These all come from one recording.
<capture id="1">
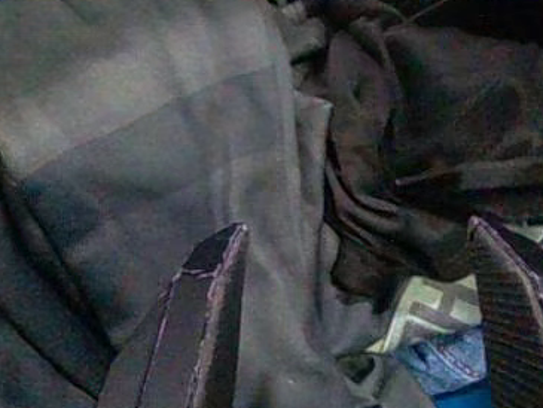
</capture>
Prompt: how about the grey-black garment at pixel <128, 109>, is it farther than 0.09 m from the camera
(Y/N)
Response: Y.

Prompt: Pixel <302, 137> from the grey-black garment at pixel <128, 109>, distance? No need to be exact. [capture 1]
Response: About 0.06 m.

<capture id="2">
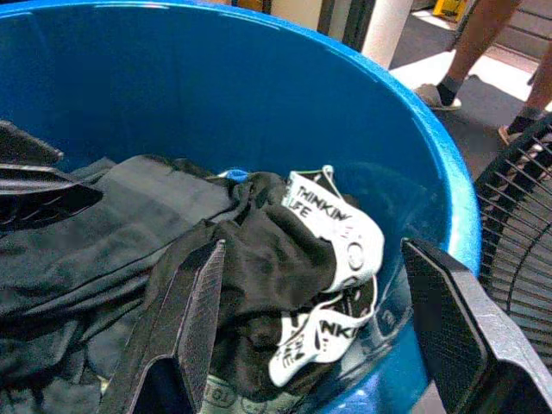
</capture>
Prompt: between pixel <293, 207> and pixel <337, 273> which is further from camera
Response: Pixel <293, 207>.

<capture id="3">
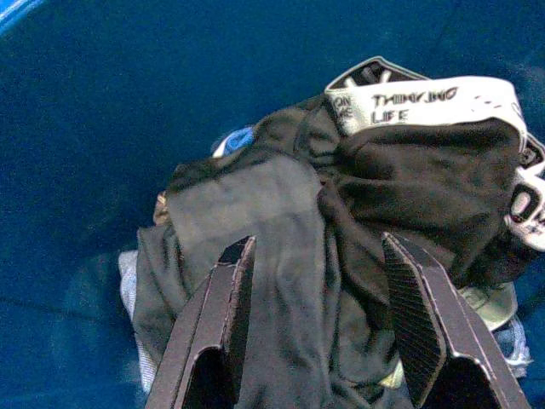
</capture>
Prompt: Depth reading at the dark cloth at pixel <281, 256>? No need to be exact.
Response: About 0.20 m.

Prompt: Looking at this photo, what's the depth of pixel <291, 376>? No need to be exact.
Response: About 0.16 m.

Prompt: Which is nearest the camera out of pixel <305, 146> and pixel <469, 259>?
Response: Pixel <469, 259>.

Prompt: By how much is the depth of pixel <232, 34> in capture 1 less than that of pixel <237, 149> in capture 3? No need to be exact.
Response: 0.09 m.

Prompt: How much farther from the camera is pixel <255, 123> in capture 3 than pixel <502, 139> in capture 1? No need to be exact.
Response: 0.09 m.

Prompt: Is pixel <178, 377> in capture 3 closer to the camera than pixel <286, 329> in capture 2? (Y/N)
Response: Y.

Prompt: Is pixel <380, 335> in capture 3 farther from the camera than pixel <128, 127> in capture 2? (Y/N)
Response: N.

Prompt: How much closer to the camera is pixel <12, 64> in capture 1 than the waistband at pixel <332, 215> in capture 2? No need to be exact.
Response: 0.08 m.

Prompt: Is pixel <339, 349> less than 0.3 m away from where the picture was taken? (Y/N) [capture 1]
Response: Y.

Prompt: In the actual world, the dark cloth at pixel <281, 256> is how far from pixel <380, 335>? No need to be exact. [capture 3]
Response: About 0.08 m.

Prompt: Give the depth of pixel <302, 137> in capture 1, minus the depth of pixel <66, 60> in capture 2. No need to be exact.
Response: -0.07 m.

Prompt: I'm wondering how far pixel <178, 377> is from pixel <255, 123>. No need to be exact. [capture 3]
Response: About 0.23 m.

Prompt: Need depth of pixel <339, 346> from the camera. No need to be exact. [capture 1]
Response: About 0.21 m.

